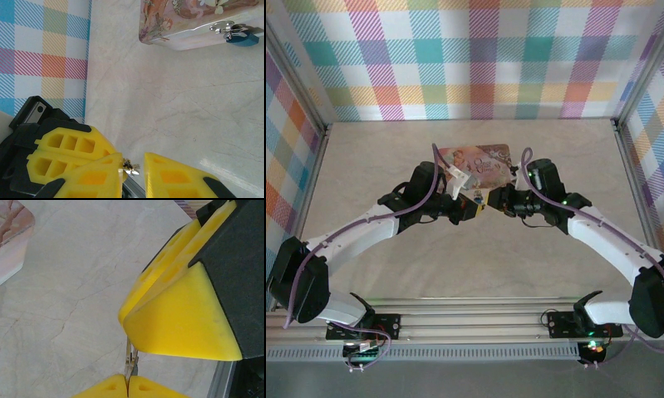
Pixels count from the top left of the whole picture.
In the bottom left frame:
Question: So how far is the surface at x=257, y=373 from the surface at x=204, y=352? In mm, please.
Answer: 410

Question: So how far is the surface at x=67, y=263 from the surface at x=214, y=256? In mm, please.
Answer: 285

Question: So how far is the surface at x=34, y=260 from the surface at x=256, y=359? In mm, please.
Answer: 404

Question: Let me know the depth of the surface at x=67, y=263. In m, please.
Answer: 0.321

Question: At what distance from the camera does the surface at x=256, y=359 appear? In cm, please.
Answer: 40.0

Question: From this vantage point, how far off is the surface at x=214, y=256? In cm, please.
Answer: 6.5

